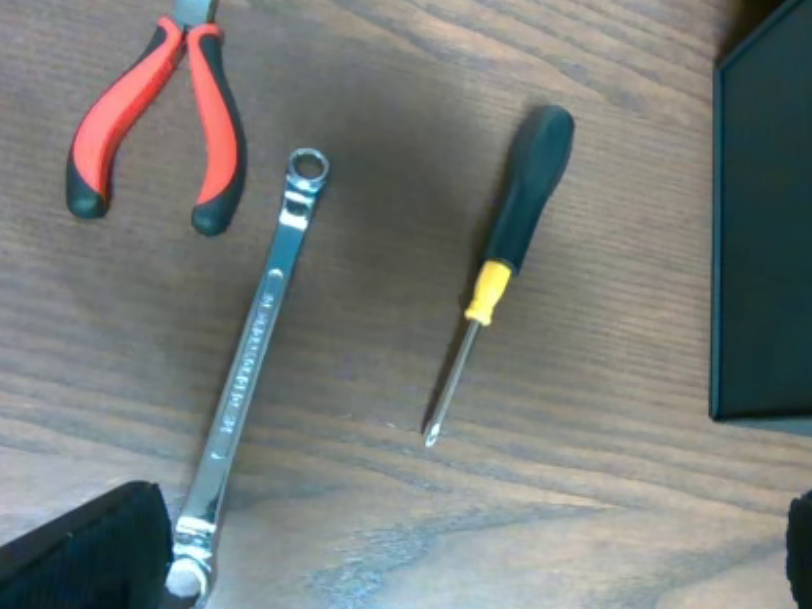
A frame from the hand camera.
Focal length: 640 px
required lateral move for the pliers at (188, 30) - Left
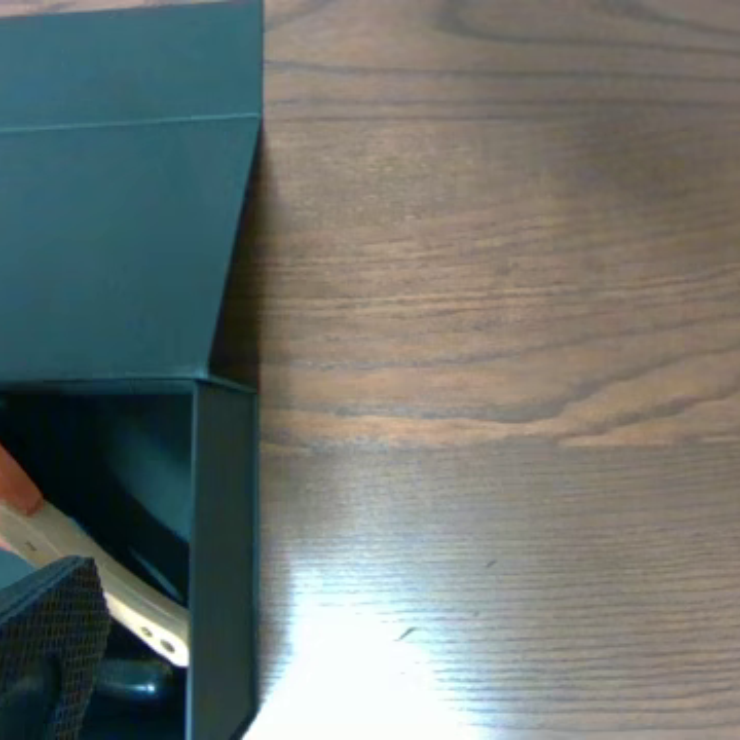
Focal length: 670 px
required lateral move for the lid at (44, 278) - Left
